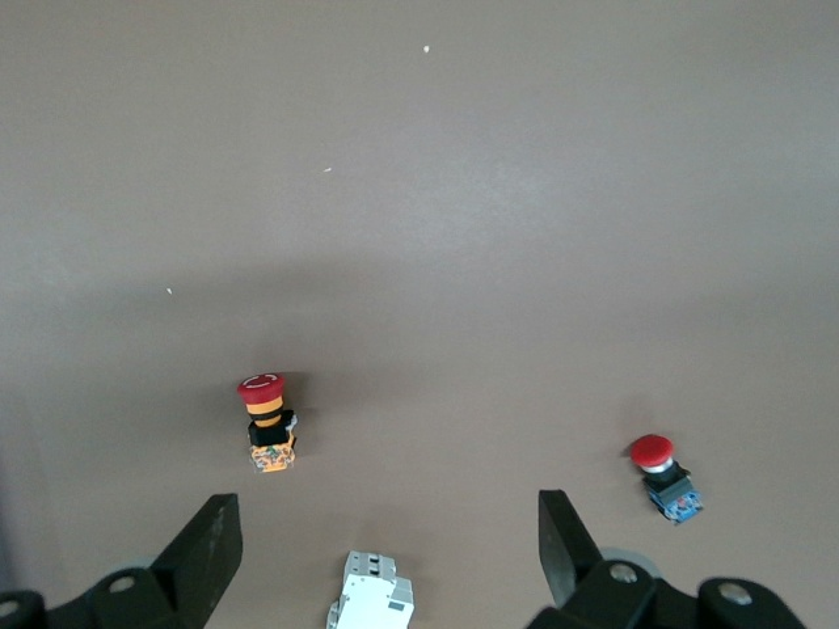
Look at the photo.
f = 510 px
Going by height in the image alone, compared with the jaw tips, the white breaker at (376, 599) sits lower.
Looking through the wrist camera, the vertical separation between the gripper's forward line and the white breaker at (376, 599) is 22.1 cm down.
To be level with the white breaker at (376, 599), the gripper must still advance 25.7 cm.
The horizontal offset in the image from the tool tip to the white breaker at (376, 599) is 2.7 cm to the left.
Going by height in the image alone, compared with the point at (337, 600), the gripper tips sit higher.
